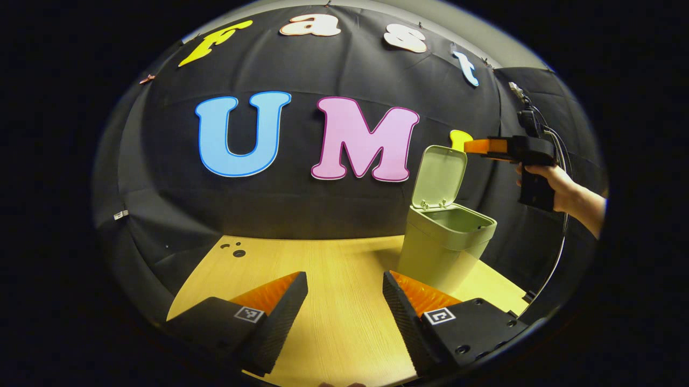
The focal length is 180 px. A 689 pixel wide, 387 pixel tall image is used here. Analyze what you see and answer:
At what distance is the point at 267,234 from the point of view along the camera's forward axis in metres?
0.618

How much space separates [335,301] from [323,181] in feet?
1.369

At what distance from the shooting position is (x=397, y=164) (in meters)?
0.572

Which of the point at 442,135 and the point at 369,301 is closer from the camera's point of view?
the point at 369,301

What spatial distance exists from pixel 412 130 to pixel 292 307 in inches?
24.46

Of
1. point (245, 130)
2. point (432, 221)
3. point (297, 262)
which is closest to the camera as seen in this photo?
point (432, 221)

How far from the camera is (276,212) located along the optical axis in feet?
1.903

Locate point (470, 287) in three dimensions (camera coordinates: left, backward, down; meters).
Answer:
(-0.413, -0.378, 0.340)

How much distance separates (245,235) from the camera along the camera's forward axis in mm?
606

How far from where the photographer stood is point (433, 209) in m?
0.457

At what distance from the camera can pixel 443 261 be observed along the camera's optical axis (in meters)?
0.300

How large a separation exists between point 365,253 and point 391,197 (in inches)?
10.20

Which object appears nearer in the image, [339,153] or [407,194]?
[339,153]

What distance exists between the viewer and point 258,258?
0.526 metres

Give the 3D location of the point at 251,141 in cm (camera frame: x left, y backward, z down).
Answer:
(28.8, -44.8, -19.4)

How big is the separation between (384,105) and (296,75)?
0.307 m

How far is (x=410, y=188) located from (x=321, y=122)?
423mm

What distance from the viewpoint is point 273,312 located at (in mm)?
73

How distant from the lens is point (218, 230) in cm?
57.1

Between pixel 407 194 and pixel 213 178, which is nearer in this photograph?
pixel 213 178

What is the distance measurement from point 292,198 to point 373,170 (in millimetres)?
295

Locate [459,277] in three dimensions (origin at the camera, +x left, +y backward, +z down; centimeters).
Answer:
(-29.9, -33.0, 23.9)

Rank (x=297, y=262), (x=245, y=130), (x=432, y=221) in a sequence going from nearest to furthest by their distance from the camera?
(x=432, y=221), (x=245, y=130), (x=297, y=262)
